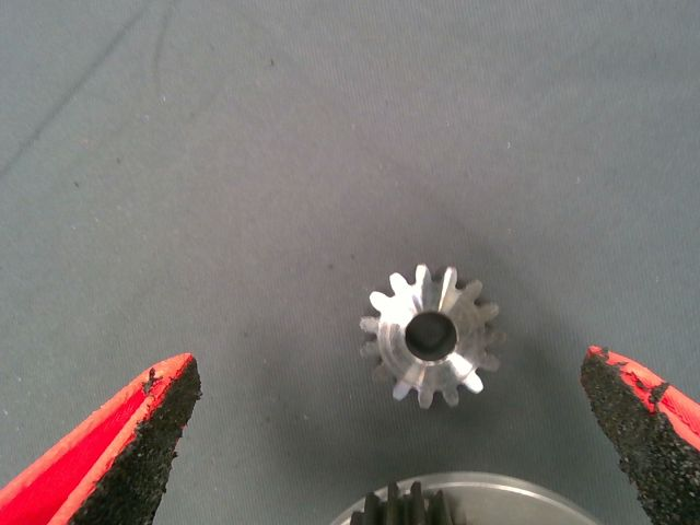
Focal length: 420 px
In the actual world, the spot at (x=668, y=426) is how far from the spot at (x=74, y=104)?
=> 18.9 centimeters
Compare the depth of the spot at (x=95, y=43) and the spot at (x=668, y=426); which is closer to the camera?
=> the spot at (x=668, y=426)
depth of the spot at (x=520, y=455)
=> 14.2 centimeters
